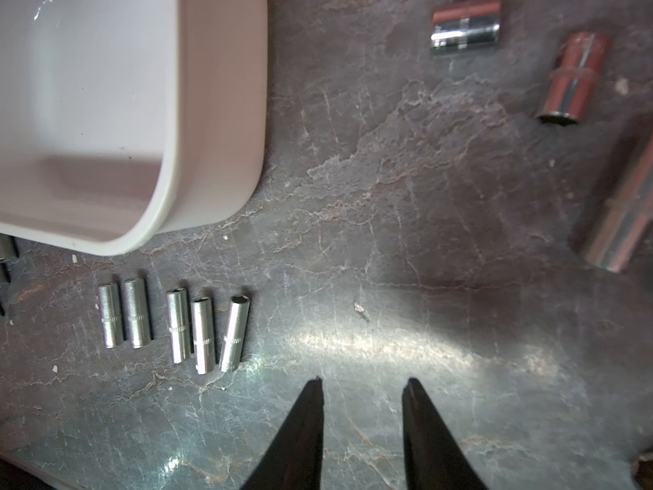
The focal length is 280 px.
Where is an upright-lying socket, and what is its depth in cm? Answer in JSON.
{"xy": [136, 307], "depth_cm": 20.0}
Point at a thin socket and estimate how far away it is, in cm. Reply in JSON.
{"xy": [239, 301], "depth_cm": 16.8}
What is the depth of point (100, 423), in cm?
24.7
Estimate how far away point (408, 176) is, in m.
0.13
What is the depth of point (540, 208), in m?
0.12
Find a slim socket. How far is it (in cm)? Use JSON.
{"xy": [106, 290], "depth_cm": 21.0}
